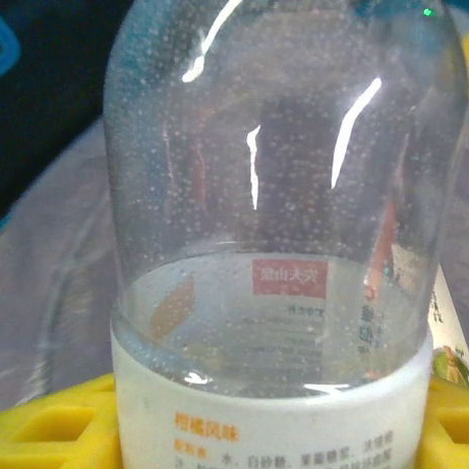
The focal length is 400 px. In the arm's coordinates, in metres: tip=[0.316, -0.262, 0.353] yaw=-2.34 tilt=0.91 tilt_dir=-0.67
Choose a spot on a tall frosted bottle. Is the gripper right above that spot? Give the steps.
Tall frosted bottle: pixel (284, 132)
Going straight down, the gripper lands at: (263, 389)
Offset right in the image ≈ 0.010 m
Offset up in the image ≈ 0.028 m
Image right, in the arm's axes = (cos(yaw), sin(yaw)) = (cos(-2.34), sin(-2.34)) = (-0.696, -0.718)
Image up, in the arm's axes = (-sin(yaw), cos(yaw)) = (0.718, -0.696)
Move = offset right × image right + offset up × image up = 0.010 × (-0.696, -0.718) + 0.028 × (0.718, -0.696) = (0.013, -0.027) m
Target = tip + move = (0.316, -0.262) + (0.013, -0.027) = (0.329, -0.289) m
Length of the move = √(0.013² + (-0.027)²) = 0.030 m
Lined up (within 0.02 m)? 0.030 ≥ 0.02, so no
